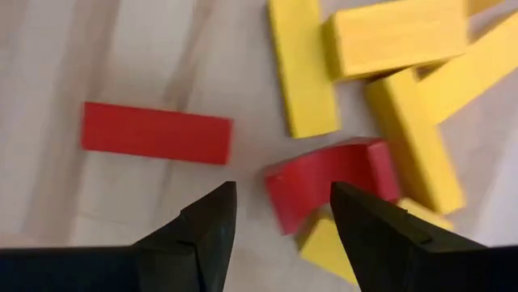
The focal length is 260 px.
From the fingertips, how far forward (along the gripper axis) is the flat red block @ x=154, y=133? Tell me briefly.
About 0.030 m, forward only.
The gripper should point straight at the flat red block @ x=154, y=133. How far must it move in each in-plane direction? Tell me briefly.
Move the gripper 0.064 m to the left and 0.016 m up.
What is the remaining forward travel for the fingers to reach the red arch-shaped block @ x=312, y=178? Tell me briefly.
Approximately 0.025 m.
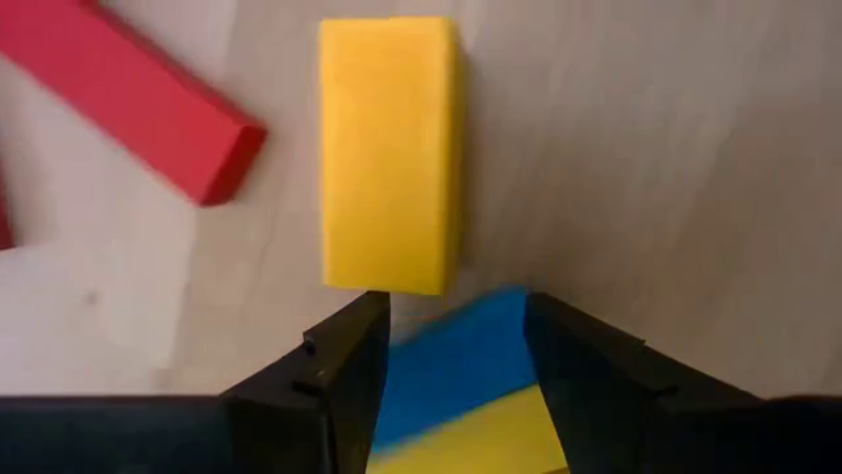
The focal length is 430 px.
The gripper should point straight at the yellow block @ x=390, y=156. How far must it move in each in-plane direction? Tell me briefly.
Move the gripper 0.017 m to the left and 0.041 m up.
